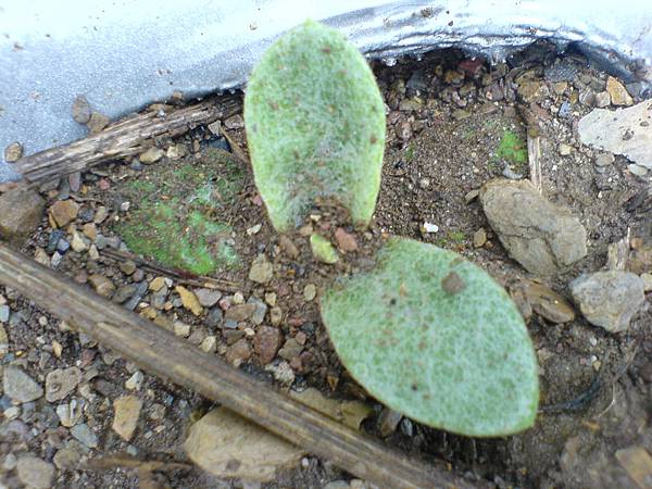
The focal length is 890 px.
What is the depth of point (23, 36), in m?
0.094
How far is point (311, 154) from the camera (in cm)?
8.6
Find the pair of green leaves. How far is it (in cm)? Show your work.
Location: (411, 281)
Edges: (267, 50), (492, 435)
Size in the image = sqrt((492 - 267)^2 + (435 - 50)^2) = 446 px
True size: about 4.1 cm
Distance from the camera = focal length * true size / size in the image = 890 * 4.1 / 446 = 8.2 cm
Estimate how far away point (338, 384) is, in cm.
8.7
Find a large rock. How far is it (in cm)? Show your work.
Location: (238, 448)
Edges: (188, 436), (298, 461)
Size in the image = sqrt((298 - 188)^2 + (461 - 436)^2) = 113 px
True size: about 1.1 cm
Distance from the camera = focal length * true size / size in the image = 890 * 1.1 / 113 = 8.7 cm
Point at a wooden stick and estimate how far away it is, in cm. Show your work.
Location: (121, 140)
Edges: (16, 171), (236, 101)
Size in the image = sqrt((236 - 16)^2 + (171 - 101)^2) = 231 px
True size: about 2.4 cm
Distance from the camera = focal length * true size / size in the image = 890 * 2.4 / 231 = 9.2 cm
